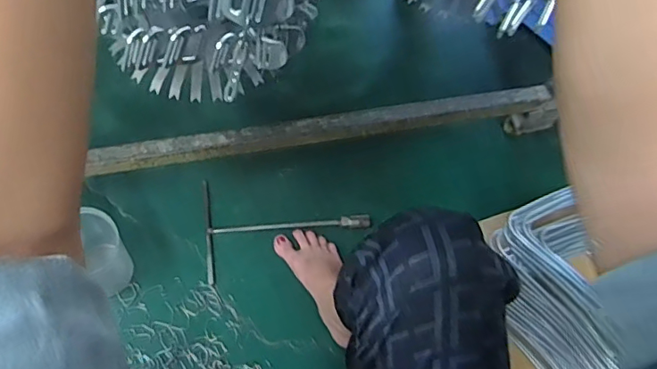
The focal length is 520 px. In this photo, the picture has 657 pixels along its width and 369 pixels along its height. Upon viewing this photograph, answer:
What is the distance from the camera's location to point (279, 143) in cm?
81.3

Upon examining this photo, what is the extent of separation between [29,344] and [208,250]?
0.751 m

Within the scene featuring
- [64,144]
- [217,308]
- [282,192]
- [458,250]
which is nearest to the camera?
[64,144]

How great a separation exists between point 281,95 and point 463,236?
67.2 centimetres

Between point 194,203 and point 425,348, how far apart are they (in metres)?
0.569

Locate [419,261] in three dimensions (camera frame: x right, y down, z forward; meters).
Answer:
(0.075, 0.065, 0.445)

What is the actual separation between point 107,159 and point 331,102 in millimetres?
501

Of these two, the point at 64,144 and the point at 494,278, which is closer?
the point at 64,144

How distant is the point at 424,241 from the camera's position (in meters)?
0.451

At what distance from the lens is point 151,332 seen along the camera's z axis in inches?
30.61

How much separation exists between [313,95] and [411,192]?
0.293 meters

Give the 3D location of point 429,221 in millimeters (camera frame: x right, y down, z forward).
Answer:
(87, 33, 465)

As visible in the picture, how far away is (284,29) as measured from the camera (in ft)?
1.665

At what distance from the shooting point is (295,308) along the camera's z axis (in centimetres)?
84.1

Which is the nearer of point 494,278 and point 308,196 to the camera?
point 494,278

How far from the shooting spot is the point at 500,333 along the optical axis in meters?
0.462

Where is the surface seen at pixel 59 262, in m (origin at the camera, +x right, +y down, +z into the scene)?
(-0.081, 0.023, 0.147)

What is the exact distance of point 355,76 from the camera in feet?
3.714

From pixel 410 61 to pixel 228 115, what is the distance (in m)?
0.392

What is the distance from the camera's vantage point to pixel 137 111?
3.142 feet

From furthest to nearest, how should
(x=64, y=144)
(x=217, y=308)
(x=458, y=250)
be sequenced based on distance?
(x=217, y=308), (x=458, y=250), (x=64, y=144)

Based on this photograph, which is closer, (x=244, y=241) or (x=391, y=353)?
(x=391, y=353)

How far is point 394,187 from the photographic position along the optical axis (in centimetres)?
98.7
